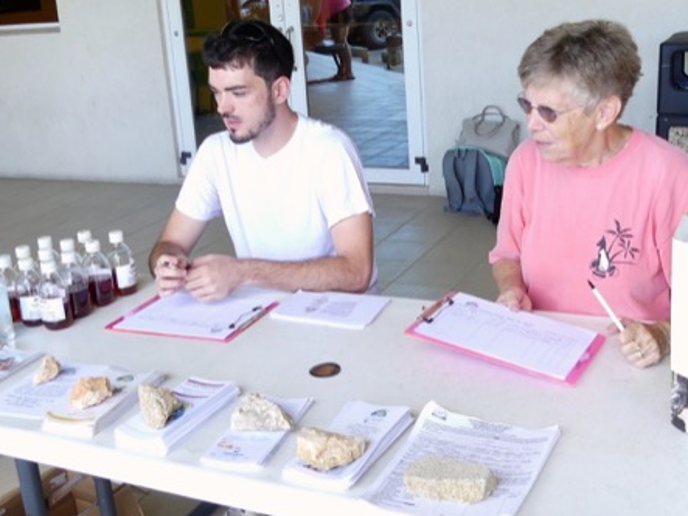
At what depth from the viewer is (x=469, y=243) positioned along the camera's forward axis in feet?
16.3

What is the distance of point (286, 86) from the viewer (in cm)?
243

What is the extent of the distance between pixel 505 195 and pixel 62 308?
1.02 metres

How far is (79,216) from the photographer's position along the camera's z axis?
611cm

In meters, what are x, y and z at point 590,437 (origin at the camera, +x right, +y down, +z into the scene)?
(0.37, 0.27, 1.47)

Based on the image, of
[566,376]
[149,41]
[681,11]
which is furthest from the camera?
[149,41]

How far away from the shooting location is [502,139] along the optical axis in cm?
545

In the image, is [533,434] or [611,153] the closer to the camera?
[533,434]

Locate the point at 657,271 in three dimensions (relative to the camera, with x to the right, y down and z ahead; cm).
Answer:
(66, 3, 208)

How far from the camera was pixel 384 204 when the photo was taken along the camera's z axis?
232 inches

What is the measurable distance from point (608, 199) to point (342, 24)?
431 cm

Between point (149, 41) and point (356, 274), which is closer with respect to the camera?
point (356, 274)

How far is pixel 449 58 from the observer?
566 centimetres

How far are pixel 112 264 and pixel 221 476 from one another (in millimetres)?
935

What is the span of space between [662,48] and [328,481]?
3909mm

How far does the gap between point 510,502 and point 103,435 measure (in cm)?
68

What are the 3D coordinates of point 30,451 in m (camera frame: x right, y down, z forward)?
(-0.52, 0.32, 1.60)

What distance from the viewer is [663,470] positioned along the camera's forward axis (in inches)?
53.8

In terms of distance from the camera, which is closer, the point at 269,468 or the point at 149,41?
the point at 269,468

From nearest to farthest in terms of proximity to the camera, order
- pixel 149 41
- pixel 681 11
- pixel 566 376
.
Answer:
pixel 566 376 → pixel 681 11 → pixel 149 41

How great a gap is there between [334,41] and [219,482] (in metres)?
5.08

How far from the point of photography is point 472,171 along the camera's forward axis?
5422mm

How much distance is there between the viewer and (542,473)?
1379 mm
